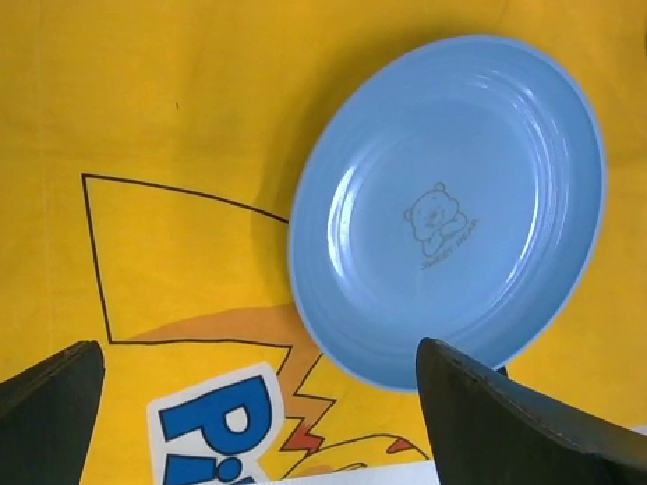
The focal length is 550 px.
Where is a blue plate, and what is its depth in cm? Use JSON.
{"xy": [446, 213], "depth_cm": 32.1}
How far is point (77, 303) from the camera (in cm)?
28.0
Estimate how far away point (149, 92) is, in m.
0.256
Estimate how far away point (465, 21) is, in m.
0.288
